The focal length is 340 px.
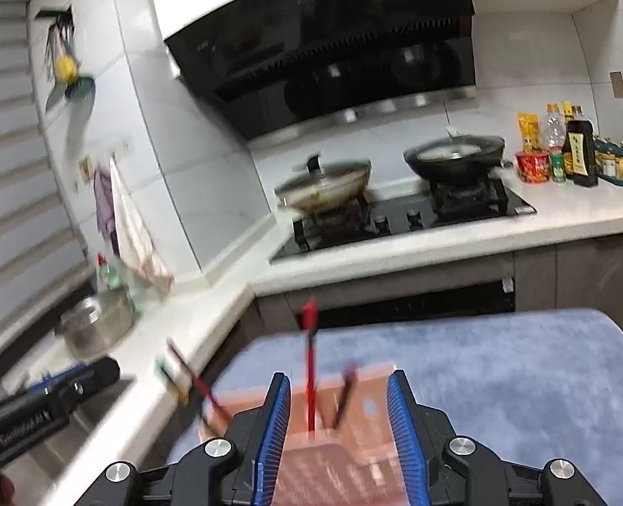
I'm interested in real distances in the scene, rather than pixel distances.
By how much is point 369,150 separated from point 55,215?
118.2cm

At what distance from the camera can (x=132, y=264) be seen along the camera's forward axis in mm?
926

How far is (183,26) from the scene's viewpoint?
2.715 feet

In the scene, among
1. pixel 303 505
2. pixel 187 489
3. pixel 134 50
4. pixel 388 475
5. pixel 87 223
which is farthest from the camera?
pixel 87 223

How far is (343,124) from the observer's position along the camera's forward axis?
1249mm

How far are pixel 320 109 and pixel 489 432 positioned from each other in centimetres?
113.9

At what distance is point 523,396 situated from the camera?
1.081ft

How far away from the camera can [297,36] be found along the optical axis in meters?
0.859

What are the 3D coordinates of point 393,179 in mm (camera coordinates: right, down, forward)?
(316, -292, 1288)

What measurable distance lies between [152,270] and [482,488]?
3.286 ft

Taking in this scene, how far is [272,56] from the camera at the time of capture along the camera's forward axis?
2.997ft

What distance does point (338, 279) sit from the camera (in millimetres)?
840

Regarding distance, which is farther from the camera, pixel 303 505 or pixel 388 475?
pixel 303 505

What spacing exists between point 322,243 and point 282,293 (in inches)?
8.02

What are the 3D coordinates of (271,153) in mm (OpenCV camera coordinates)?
(-168, -412, 1366)

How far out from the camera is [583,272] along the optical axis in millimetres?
666

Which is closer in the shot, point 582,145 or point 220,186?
point 582,145

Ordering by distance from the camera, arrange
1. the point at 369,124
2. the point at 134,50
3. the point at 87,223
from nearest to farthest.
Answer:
the point at 134,50, the point at 87,223, the point at 369,124

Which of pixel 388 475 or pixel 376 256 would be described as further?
pixel 376 256

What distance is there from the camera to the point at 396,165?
49.78 inches

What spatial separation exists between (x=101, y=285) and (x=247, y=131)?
783 millimetres

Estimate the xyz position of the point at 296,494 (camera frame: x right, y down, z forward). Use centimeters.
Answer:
(-2.0, 23.5, 27.5)

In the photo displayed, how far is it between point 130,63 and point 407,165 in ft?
3.378
